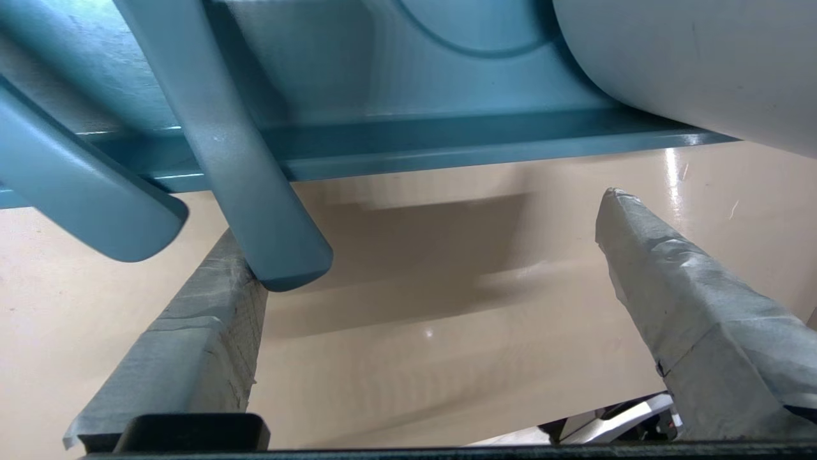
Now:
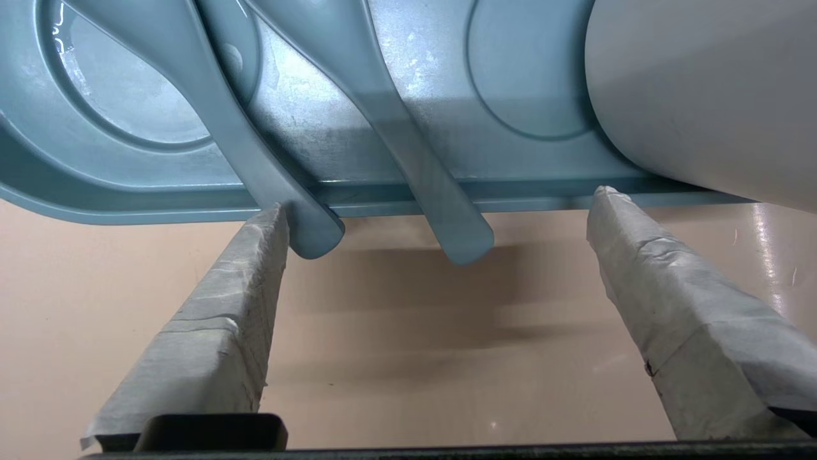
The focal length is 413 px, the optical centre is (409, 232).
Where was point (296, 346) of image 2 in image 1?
hidden
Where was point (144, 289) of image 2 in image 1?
out of view
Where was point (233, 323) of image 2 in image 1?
on the gripper
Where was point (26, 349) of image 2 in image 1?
out of view
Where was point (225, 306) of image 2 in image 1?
on the gripper
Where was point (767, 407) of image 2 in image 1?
on the gripper
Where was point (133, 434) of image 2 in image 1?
on the gripper
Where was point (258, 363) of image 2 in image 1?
on the gripper
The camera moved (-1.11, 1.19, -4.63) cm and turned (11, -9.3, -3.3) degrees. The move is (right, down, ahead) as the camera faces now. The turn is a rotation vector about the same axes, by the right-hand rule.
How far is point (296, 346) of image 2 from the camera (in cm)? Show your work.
In image 1: hidden, so can't triangulate
Depth by eye ≈ 22.0 cm
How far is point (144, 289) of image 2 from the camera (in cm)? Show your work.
In image 1: out of view, so can't triangulate
Depth by eye ≈ 20.7 cm
